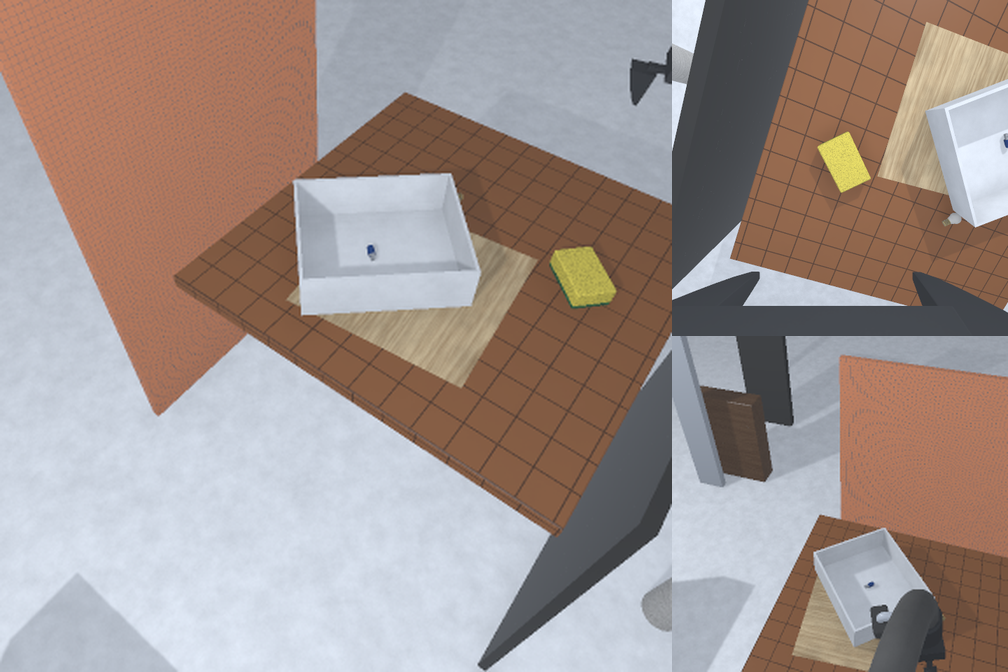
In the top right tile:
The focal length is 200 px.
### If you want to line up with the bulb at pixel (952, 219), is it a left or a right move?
right

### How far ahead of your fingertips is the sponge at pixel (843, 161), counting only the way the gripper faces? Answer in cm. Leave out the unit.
28.1

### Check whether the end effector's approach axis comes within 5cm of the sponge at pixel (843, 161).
No

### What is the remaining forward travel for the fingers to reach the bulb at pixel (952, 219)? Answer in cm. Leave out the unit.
33.7

